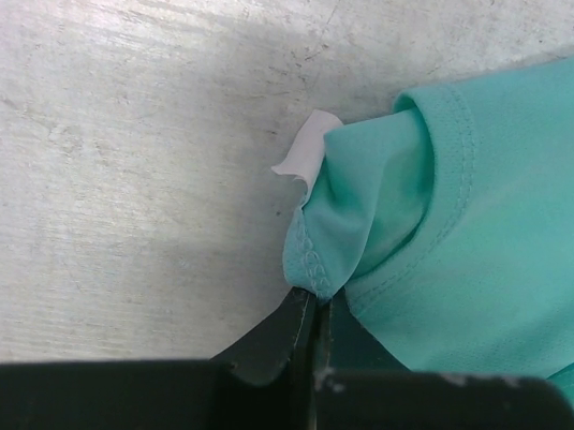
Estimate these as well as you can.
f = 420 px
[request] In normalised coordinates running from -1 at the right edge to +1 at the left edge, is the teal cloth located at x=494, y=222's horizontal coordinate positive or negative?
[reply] negative
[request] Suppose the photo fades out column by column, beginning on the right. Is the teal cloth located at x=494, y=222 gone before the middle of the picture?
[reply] yes
